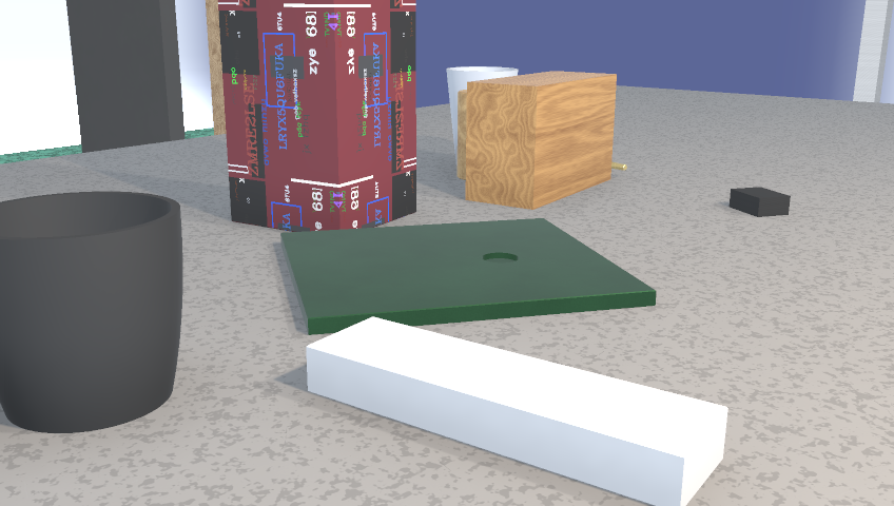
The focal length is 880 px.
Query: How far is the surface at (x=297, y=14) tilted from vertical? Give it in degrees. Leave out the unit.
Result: 0
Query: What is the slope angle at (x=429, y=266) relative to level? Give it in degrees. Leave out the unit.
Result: 0
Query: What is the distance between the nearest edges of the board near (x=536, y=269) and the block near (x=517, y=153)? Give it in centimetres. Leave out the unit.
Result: 6.2
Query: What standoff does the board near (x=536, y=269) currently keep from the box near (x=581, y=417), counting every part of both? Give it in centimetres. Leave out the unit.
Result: 3.7
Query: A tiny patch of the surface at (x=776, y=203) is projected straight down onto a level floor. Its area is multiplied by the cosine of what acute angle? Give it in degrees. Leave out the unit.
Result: 90
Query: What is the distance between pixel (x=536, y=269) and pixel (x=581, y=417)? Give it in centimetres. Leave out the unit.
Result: 20.9
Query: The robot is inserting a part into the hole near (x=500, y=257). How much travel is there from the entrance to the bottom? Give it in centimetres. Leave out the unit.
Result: 0.4
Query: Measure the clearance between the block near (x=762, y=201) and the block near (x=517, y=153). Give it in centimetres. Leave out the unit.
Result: 12.1
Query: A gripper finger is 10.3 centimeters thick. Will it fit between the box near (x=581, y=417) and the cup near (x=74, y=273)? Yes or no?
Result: No
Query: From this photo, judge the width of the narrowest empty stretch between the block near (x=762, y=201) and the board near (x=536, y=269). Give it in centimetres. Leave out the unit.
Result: 16.8
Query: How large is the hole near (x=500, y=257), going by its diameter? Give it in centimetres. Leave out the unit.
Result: 2.2
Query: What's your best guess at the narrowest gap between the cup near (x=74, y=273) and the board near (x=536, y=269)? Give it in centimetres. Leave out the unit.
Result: 6.8
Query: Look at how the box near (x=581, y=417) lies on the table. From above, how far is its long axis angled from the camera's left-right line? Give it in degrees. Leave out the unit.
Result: 35
